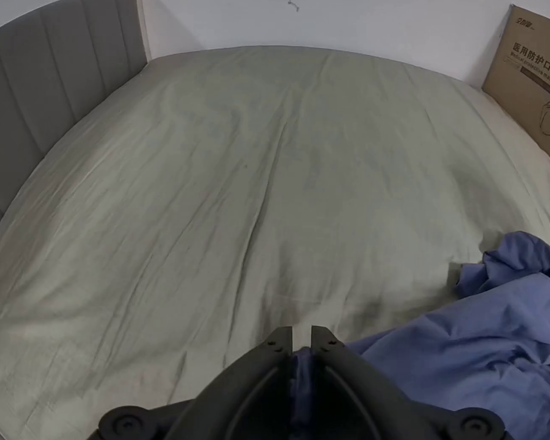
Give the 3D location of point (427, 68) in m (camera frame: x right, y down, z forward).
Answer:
(0.624, -0.657, 0.751)

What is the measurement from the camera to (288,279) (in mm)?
214

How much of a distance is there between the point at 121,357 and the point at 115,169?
0.273 metres

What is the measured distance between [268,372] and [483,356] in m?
0.194

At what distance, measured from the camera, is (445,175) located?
1.001 ft

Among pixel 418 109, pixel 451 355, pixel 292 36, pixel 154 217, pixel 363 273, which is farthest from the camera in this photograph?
pixel 292 36

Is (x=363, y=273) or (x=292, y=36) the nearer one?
(x=363, y=273)

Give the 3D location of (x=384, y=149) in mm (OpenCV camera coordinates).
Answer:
(168, -112, 337)

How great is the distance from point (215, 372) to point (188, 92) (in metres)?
0.535

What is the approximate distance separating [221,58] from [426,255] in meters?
0.777

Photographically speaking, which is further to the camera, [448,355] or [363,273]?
[363,273]

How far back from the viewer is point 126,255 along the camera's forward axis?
231 mm

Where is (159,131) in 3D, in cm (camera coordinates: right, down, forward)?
(-20.4, -15.4, 37.7)

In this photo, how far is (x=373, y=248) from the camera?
232 mm

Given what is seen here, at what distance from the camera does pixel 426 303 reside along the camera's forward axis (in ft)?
0.630

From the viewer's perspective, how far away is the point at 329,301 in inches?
7.88

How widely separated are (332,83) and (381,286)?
0.485m

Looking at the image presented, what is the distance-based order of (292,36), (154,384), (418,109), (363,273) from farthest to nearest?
1. (292,36)
2. (418,109)
3. (363,273)
4. (154,384)

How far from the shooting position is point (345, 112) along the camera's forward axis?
1.337ft

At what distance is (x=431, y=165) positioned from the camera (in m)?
0.318

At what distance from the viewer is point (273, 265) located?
223mm

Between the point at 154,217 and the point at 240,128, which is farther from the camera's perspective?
the point at 240,128

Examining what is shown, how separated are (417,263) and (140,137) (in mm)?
457
